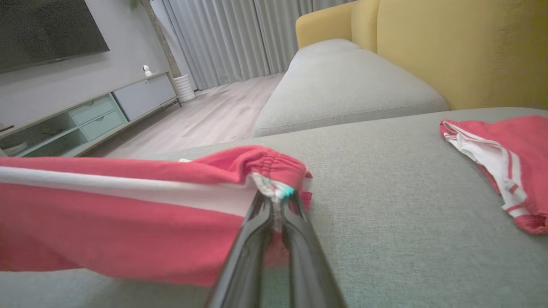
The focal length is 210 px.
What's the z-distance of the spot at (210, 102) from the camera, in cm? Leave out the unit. 276.4
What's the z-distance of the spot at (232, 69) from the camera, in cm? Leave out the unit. 361.3
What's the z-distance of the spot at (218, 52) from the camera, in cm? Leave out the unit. 349.8
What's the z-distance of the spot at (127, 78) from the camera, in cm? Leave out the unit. 251.7
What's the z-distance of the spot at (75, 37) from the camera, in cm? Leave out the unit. 193.2
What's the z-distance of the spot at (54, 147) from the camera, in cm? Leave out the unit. 163.2
